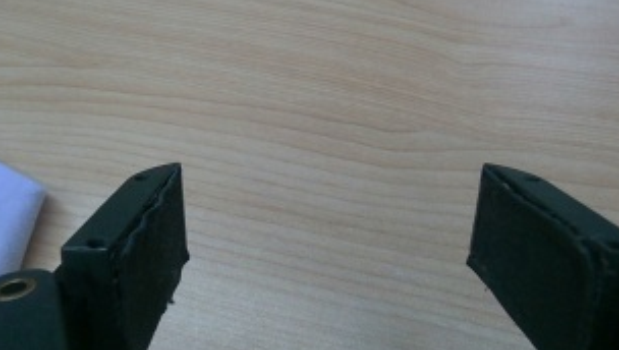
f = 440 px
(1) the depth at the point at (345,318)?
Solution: ~14.1 cm
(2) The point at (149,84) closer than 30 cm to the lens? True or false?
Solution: true
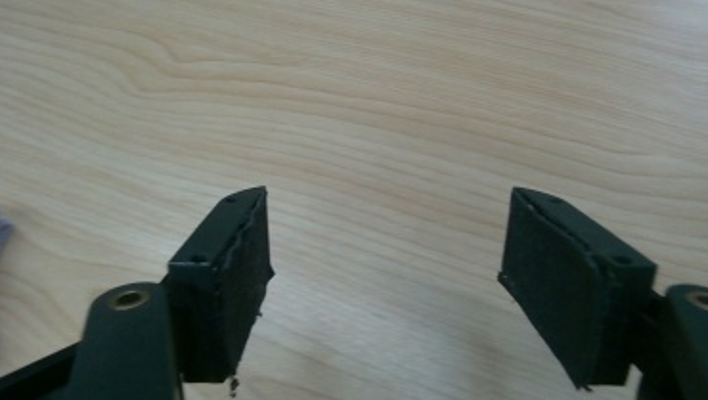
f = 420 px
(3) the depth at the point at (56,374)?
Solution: ~6.3 cm
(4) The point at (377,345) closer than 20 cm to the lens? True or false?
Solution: true
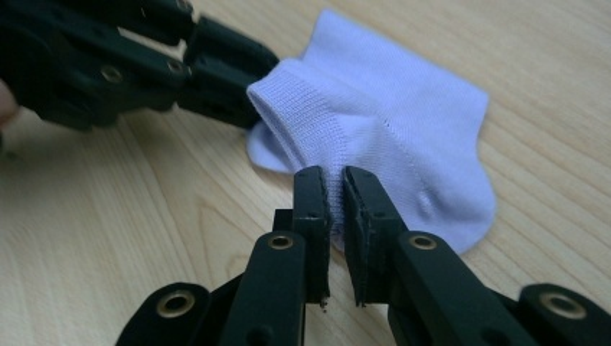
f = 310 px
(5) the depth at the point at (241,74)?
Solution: ~12.8 cm
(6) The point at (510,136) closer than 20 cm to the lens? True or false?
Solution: true
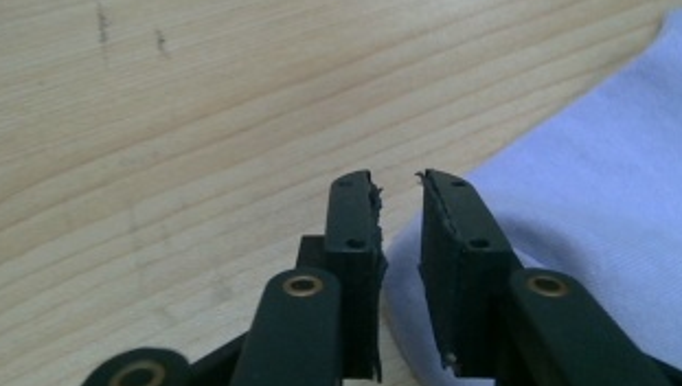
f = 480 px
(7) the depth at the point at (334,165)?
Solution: ~14.8 cm
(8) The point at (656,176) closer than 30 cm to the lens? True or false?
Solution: true
